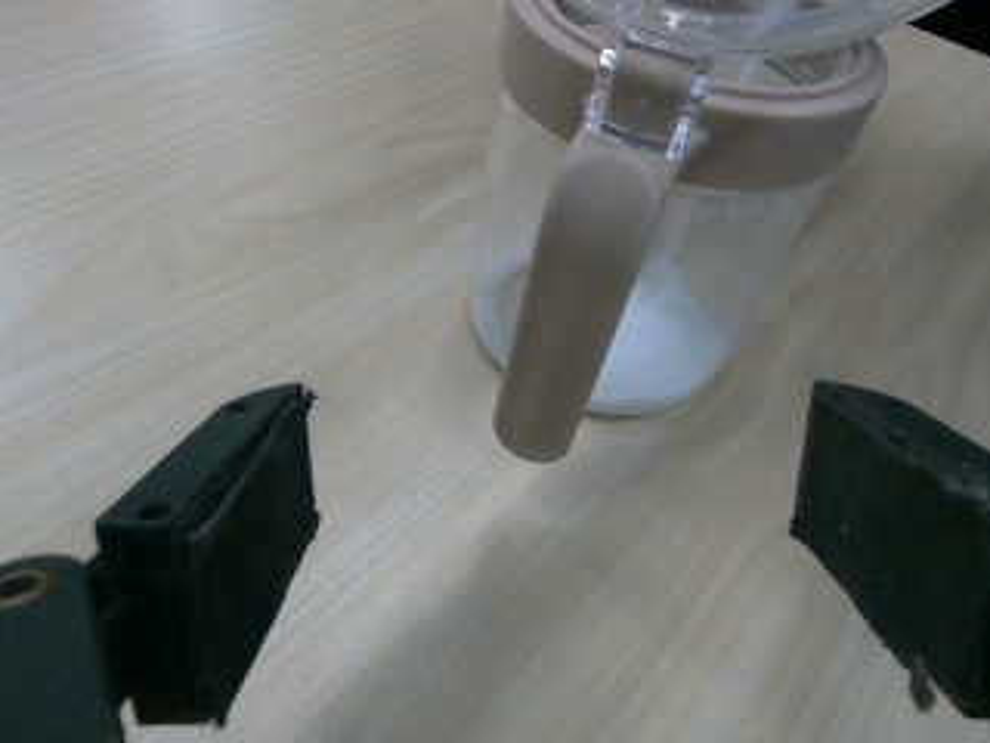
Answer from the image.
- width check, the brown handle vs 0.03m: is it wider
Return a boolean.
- false
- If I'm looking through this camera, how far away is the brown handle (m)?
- Maybe 0.102m.
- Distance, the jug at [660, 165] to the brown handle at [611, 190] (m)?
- Somewhere around 0.009m.
